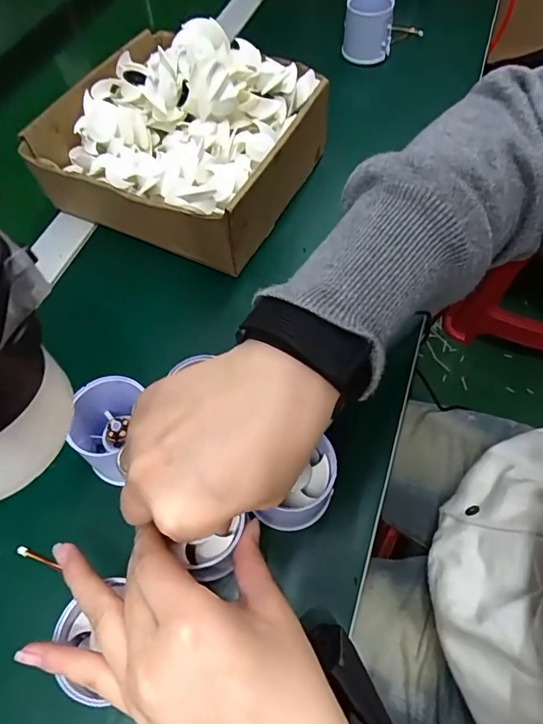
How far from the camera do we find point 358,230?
21.4 centimetres

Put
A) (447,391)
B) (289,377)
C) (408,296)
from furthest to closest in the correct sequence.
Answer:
(447,391) > (408,296) > (289,377)

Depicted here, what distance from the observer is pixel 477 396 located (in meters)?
1.176

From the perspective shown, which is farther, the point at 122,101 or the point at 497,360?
the point at 497,360

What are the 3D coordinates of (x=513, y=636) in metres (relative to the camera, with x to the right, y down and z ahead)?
(0.175, 0.198, 0.341)

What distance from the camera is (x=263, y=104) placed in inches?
15.75

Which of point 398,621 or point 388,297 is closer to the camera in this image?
point 388,297

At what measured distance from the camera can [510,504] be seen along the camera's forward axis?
0.390 metres

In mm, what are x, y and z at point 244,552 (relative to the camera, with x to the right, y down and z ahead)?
(-13, 96, 238)

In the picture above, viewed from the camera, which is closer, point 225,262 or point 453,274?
point 453,274

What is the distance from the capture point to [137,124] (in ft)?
1.305

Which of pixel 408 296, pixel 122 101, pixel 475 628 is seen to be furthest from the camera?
pixel 122 101

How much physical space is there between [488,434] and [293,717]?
399 mm

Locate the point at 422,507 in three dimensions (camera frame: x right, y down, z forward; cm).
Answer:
(16.5, 16.0, 51.5)

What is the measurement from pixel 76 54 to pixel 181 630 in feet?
5.276

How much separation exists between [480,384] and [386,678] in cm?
88.9

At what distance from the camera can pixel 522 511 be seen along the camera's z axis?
38.3cm

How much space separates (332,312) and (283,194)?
0.860 ft

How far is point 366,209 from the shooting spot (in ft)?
0.733

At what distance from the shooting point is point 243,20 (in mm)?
658

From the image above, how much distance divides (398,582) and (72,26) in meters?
1.534

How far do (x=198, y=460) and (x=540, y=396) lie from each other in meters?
1.192

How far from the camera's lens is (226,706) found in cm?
16.9
